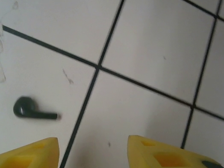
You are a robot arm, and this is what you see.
* **the black earbud near (32, 109) depth:** 13 cm
* **the black earbud near (32, 109) left-right relation to gripper:** Left
